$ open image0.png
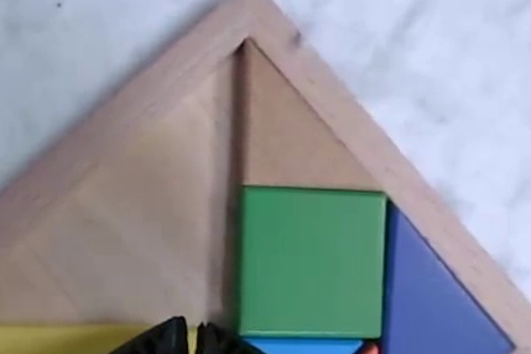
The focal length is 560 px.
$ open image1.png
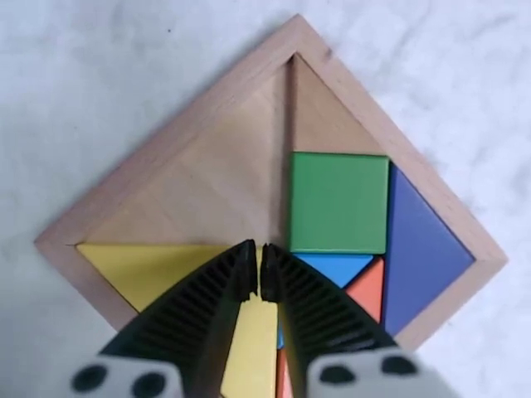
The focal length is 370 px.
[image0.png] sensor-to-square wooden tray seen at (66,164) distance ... 5.2 inches
